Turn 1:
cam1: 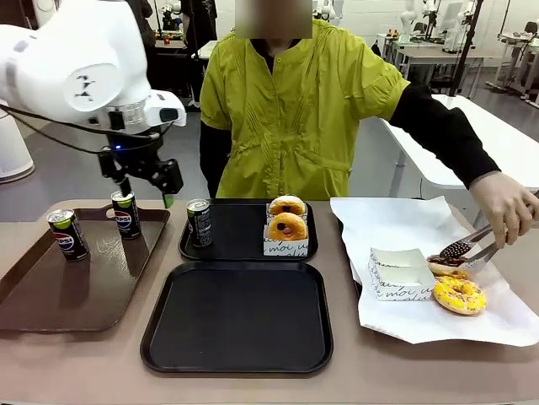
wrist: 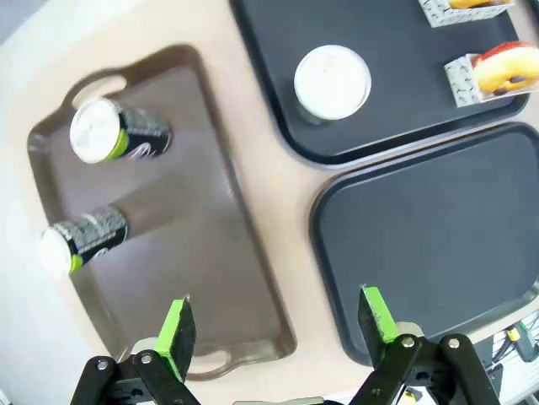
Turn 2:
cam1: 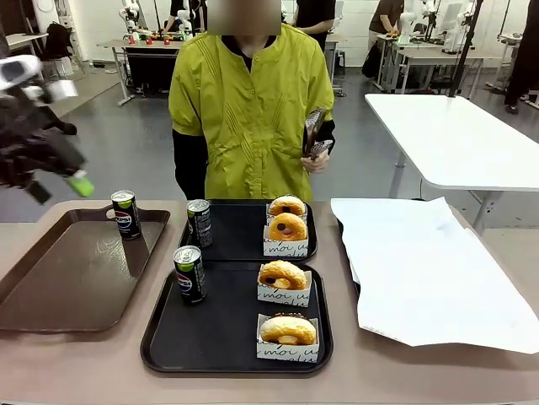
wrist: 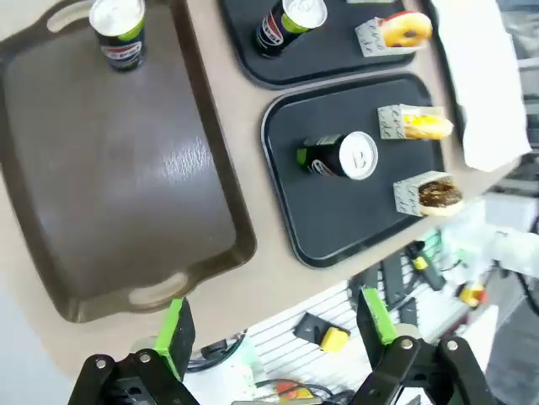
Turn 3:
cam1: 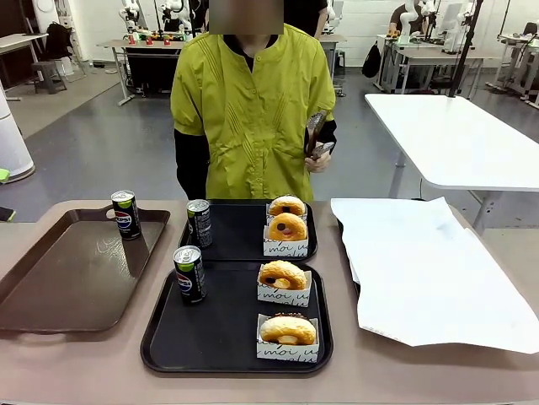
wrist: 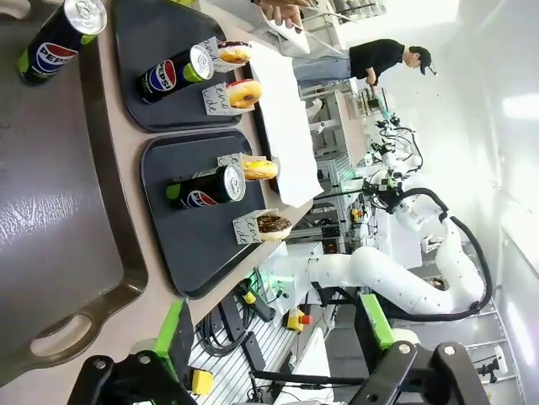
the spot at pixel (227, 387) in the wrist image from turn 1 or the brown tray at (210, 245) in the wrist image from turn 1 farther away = spot at pixel (227, 387) in the wrist image from turn 1
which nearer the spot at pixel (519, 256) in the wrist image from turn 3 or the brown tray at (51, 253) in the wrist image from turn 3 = brown tray at (51, 253) in the wrist image from turn 3
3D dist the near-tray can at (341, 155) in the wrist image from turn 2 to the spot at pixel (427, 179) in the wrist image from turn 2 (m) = 0.251
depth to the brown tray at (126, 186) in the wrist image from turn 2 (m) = 0.342
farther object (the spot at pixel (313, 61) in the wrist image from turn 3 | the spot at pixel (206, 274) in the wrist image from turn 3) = spot at pixel (313, 61) in the wrist image from turn 3
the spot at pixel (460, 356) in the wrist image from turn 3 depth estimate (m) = 0.077
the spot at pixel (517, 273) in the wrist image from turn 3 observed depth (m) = 2.684
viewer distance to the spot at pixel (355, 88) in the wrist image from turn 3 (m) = 2.981
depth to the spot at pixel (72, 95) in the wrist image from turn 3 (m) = 0.295
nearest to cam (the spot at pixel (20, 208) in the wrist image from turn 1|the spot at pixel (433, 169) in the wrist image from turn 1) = spot at pixel (433, 169) in the wrist image from turn 1
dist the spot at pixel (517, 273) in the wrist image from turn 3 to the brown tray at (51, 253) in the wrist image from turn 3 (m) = 3.927
